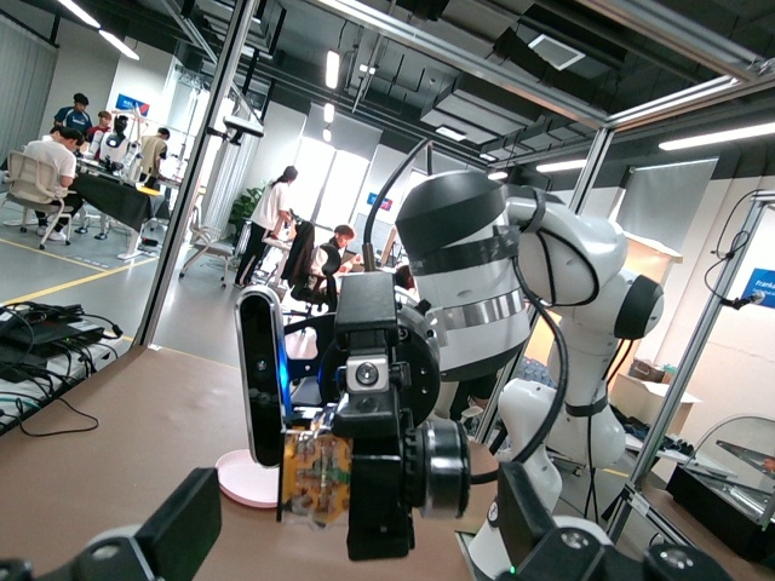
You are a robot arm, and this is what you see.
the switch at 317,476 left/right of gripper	left
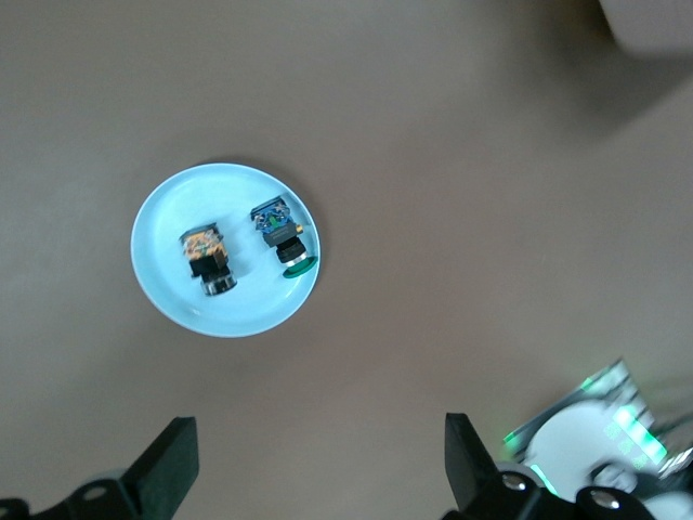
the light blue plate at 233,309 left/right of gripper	left
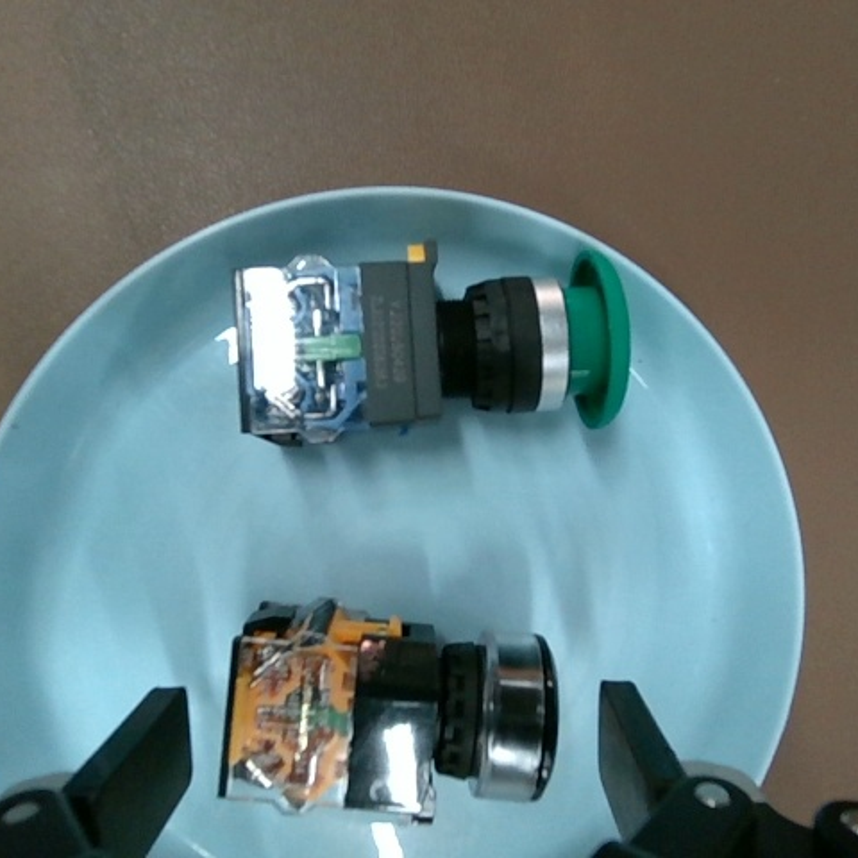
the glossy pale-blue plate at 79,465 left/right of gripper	left
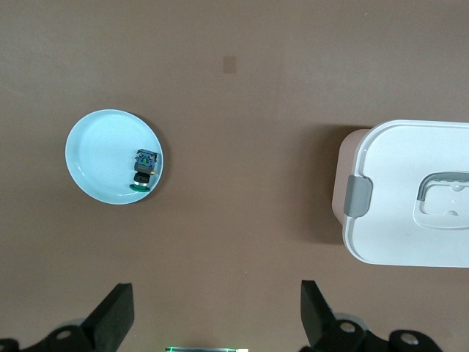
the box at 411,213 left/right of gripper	right
